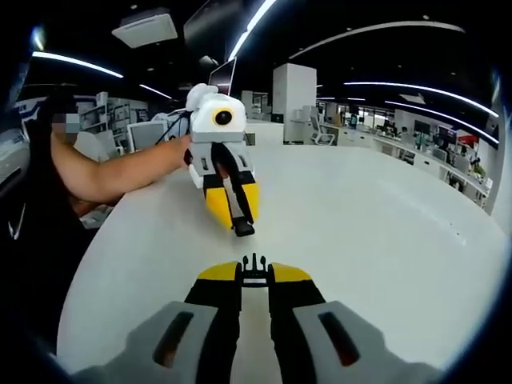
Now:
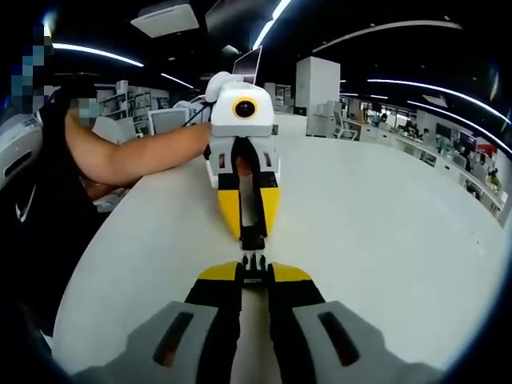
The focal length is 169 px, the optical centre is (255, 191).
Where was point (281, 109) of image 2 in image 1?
[258, 116]
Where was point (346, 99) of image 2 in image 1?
[323, 103]
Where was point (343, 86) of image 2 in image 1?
[320, 90]
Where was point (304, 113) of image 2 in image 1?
[281, 119]
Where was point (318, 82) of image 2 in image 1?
[294, 88]
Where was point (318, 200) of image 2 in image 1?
[287, 208]
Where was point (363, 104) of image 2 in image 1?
[340, 107]
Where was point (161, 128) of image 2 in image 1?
[140, 142]
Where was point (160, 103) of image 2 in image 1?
[139, 115]
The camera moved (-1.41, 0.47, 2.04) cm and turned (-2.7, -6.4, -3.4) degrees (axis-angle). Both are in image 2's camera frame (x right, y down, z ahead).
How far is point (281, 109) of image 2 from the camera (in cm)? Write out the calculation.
In image 1: (258, 116)
Lens distortion: too large to triangulate
Estimated depth: about 522.3 cm
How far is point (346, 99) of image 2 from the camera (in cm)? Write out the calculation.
In image 1: (323, 103)
Lens distortion: too large to triangulate
Estimated depth: about 456.1 cm
